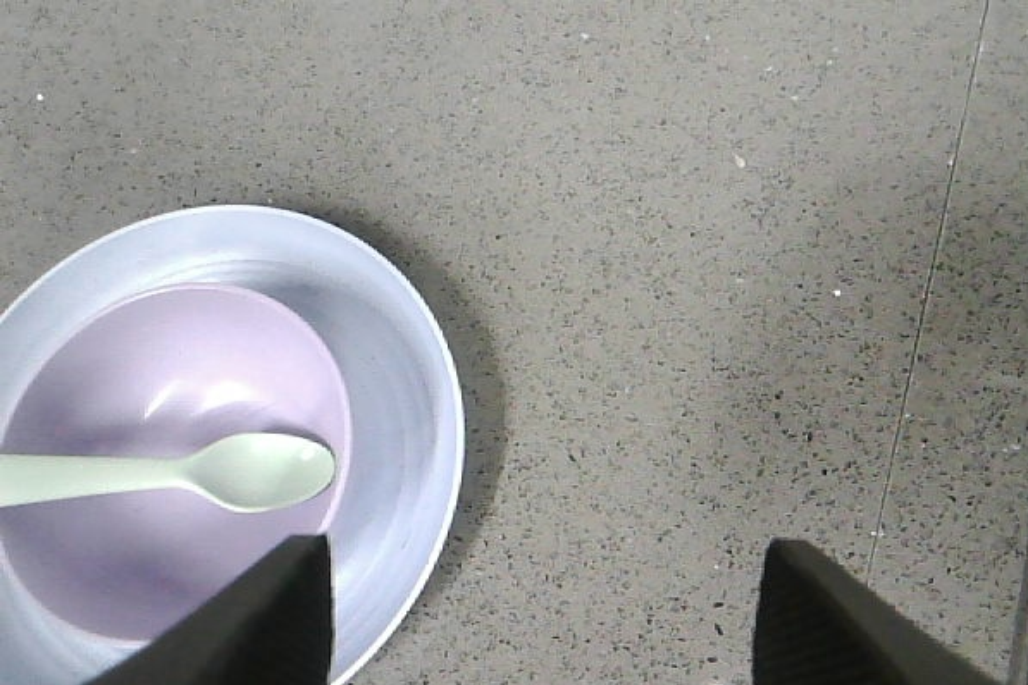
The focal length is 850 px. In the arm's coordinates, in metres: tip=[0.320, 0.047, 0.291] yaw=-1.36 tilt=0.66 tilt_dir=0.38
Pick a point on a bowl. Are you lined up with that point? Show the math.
Bowl: pixel (391, 515)
Where the gripper would land if lowered straight down: (611, 619)
Error right in the picture ≈ -0.089 m
Error up in the picture ≈ 0.039 m
Picture right, in the arm's axes = (cos(yaw), sin(yaw)) = (cos(-1.36), sin(-1.36)) = (0.209, -0.978)
Picture up, in the arm's axes = (-sin(yaw), cos(yaw)) = (0.978, 0.209)
Move = error right × picture right + error up × picture up = -0.089 × (0.209, -0.978) + 0.039 × (0.978, 0.209) = (0.020, 0.095) m
Target = tip + move = (0.320, 0.047) + (0.020, 0.095) = (0.340, 0.142) m
Distance to move = √(0.020² + 0.095²) = 0.097 m
Lined up (within 0.02 m)? 0.097 ≥ 0.02, so no
